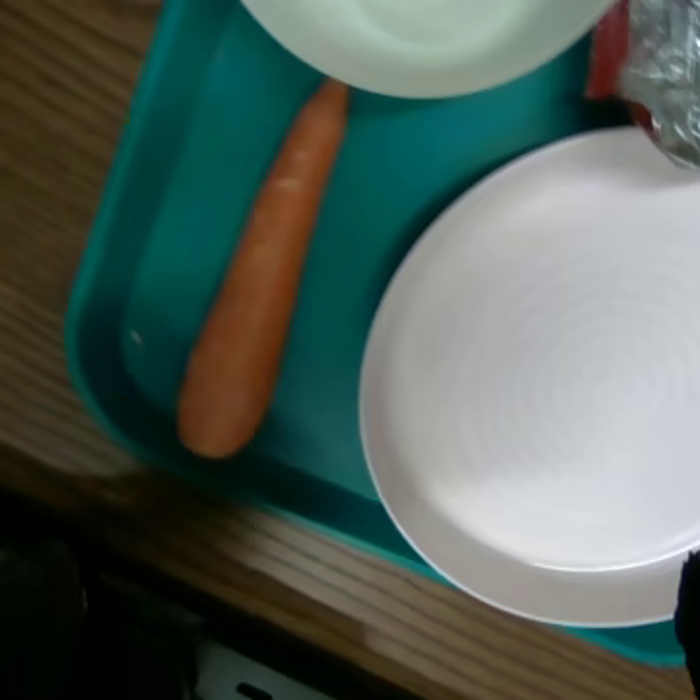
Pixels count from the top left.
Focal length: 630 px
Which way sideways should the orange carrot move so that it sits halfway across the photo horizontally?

right

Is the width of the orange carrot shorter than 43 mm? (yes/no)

yes

